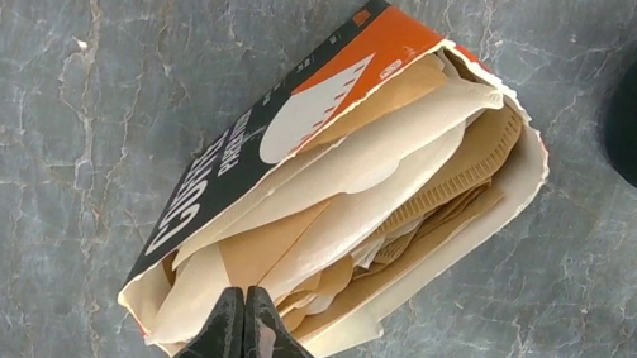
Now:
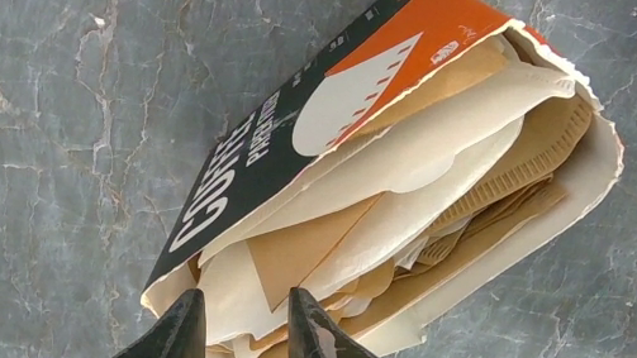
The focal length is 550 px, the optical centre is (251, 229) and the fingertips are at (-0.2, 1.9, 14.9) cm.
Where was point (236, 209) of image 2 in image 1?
[206, 213]
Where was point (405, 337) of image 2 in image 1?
[364, 330]
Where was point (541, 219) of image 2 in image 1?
[482, 219]
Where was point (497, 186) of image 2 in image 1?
[443, 190]
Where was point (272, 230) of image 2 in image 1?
[240, 232]
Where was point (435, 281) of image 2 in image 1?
[389, 278]
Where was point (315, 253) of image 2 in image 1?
[277, 250]
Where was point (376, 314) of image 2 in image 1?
[337, 310]
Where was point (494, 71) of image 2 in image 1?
[435, 86]
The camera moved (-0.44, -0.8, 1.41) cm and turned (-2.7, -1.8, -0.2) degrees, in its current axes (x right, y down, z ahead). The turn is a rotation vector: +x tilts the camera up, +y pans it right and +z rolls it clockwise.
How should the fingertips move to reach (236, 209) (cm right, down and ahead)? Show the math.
In image 1: (206, 213)
Lens distortion: small
With the camera's turn undone = (206, 213) rotated by (2.7, 1.8, 0.2) degrees = (223, 187)
Parallax in y = 187 - 209 = -22 px
Pixels from centre = 187 - 229 = -42 px
Depth = (focal length * move down - pixels from centre * move ahead) / parallax = (550 * (-0.8) - (-42) * 1.41) / (-22) = (-440 - (-59.22)) / (-22) = -380.78 / (-22) = 17.3 cm
Right of the camera = (x - centre x) * depth / focal length = (236 - 251) * 17.3 / 550 = -0.5 cm
Down from the camera = (y - centre y) * depth / focal length = (209 - 229) * 17.3 / 550 = -0.6 cm
Offset = (right, down, depth) - fingertips = (-0.5, -0.6, 17.3) - (-0.2, 1.9, 14.9) = (-0.3, -2.5, 2.4) cm
Between the fingers? no
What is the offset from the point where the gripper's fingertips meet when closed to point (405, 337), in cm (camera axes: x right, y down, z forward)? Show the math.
In image 1: (364, 330)
Lens distortion: small
With the camera's turn undone = (364, 330) rotated by (2.7, 1.8, 0.2) degrees = (381, 304)
Parallax in y = 304 - 337 = -33 px
Pixels from centre = 304 - 229 = 75 px
Depth = (focal length * move down - pixels from centre * move ahead) / parallax = (550 * (-0.8) - 75 * 1.41) / (-33) = (-440 - 105.75) / (-33) = -545.75 / (-33) = 16.5 cm
Right of the camera = (x - centre x) * depth / focal length = (405 - 251) * 16.5 / 550 = 4.6 cm
Down from the camera = (y - centre y) * depth / focal length = (337 - 229) * 16.5 / 550 = 3.2 cm
Offset = (right, down, depth) - fingertips = (4.6, 3.2, 16.5) - (-0.2, 1.9, 14.9) = (4.8, 1.3, 1.6) cm
Between the fingers? no
